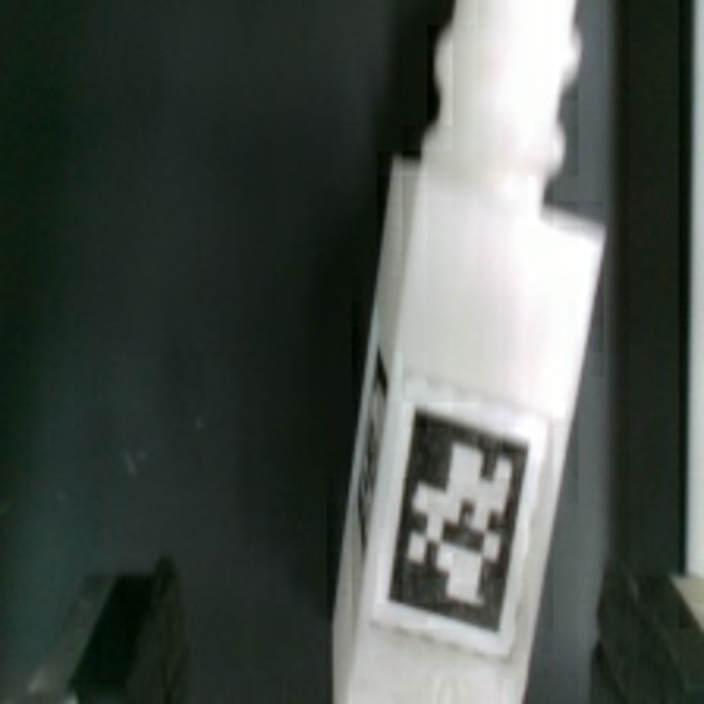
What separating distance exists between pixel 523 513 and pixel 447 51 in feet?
0.153

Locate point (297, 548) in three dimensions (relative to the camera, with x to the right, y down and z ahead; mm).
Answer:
(-14, 26, 113)

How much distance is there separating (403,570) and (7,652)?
0.093m

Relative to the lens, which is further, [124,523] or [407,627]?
[124,523]

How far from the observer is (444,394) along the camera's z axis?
8.0 cm

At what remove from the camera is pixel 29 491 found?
107 mm

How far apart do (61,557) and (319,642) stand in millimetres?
58

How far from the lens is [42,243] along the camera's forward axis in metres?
0.101

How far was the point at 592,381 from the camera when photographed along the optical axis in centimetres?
11.3

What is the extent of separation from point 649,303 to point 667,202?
13mm

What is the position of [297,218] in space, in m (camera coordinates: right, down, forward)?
(-0.013, -0.015, 0.104)

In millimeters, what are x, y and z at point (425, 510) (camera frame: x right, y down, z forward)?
(11, 15, 83)

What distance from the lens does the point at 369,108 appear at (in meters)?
0.103

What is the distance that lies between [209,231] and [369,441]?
0.042 meters

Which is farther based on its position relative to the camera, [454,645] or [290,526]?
[290,526]

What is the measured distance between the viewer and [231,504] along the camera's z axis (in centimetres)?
11.1

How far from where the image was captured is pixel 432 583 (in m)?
0.084

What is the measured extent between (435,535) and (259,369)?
0.045 metres

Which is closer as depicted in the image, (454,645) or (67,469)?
(454,645)

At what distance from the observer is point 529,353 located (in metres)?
0.080

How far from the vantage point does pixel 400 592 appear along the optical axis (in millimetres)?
84
